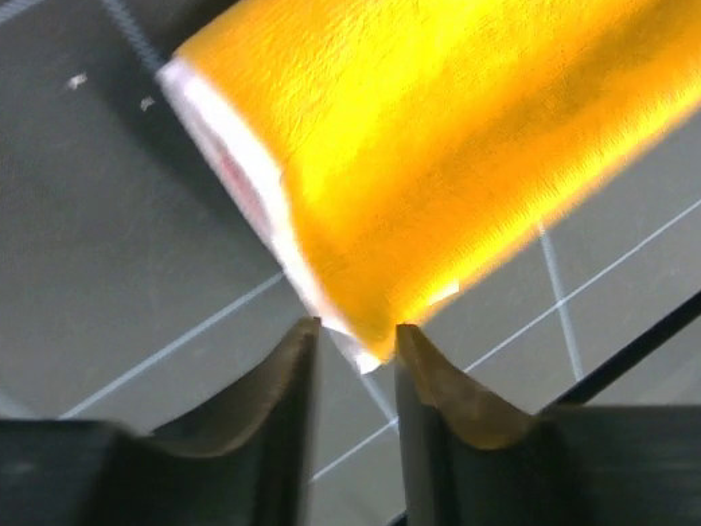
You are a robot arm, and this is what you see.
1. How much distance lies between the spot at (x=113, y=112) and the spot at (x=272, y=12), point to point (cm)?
Just about 5.4 centimetres.
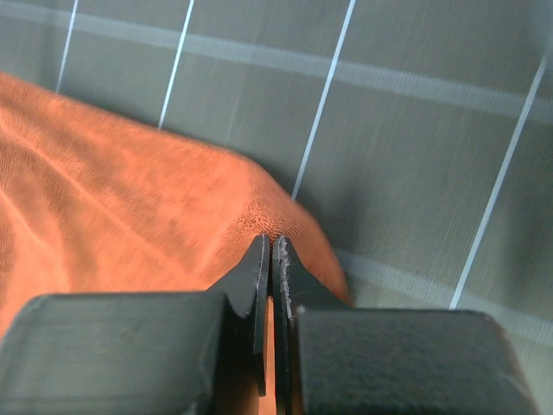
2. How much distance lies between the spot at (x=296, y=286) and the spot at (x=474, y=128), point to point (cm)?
Just about 14.7 centimetres.
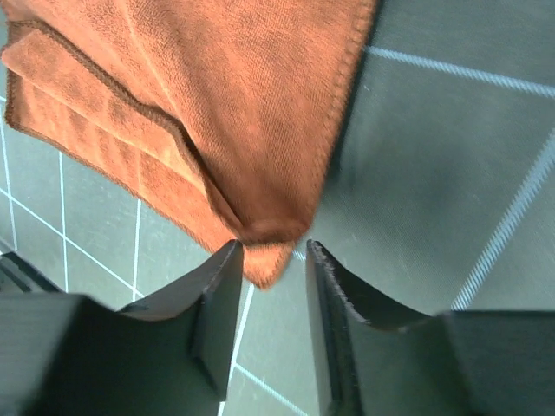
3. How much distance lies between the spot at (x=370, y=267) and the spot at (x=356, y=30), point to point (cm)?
Just about 10.8 centimetres.
